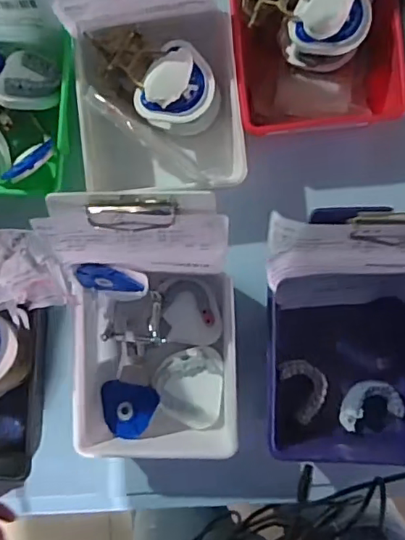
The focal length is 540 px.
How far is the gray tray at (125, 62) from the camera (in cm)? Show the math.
Edge pixels: (165, 19), (165, 194)
Real size ≈ 17.6 cm
Apparent size = 194 - 19 = 175 px
Distance = focal length × real size / apparent size = 540 × 17.6 / 175 = 54.3 cm
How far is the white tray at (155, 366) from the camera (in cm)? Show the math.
Edge pixels: (155, 273), (155, 460)
Real size ≈ 18.5 cm
Apparent size = 460 - 273 = 187 px
Distance = focal length × real size / apparent size = 540 × 18.5 / 187 = 53.4 cm
